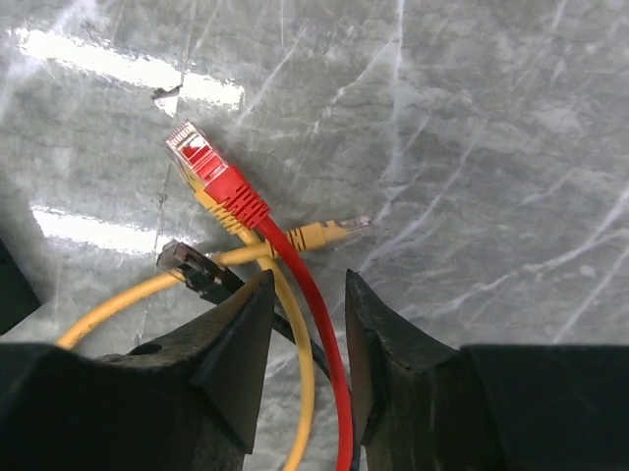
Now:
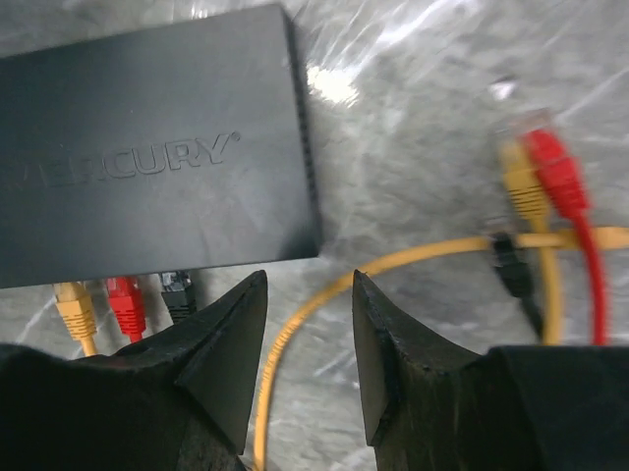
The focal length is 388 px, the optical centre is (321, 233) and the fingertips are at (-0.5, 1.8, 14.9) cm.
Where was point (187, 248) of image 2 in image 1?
out of view
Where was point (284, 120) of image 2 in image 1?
out of view
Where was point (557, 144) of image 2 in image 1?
[211, 156]
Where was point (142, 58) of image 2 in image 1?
out of view
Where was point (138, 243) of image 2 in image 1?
out of view
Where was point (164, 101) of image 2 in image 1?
out of view
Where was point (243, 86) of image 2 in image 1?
out of view
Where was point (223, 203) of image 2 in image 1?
out of view
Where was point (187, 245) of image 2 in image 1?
out of view
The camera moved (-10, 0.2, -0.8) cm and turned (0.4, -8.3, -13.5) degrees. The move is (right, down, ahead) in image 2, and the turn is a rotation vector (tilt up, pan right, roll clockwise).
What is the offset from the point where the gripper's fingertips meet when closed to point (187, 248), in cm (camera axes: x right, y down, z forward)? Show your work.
Same point in image 1: out of view, so can't triangulate
Depth ≈ 16.9 cm
Right of the camera = (x - centre x) · depth / focal length = (187 - 321) · 16.9 / 388 = -5.8 cm
Down from the camera = (y - centre y) · depth / focal length = (248 - 233) · 16.9 / 388 = 0.7 cm
Offset = (right, down, depth) - fingertips = (-5.8, 0.7, 16.9) - (-0.5, 1.8, 14.9) = (-5.3, -1.1, 2.0) cm
Between the fingers? no
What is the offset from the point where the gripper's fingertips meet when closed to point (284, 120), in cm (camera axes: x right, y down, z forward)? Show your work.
Same point in image 1: out of view, so can't triangulate
Depth ≈ 15.1 cm
Right of the camera = (x - centre x) · depth / focal length = (284 - 321) · 15.1 / 388 = -1.4 cm
Down from the camera = (y - centre y) · depth / focal length = (120 - 233) · 15.1 / 388 = -4.4 cm
Offset = (right, down, depth) - fingertips = (-1.4, -4.4, 15.1) - (-0.5, 1.8, 14.9) = (-0.9, -6.2, 0.2) cm
Between the fingers? no
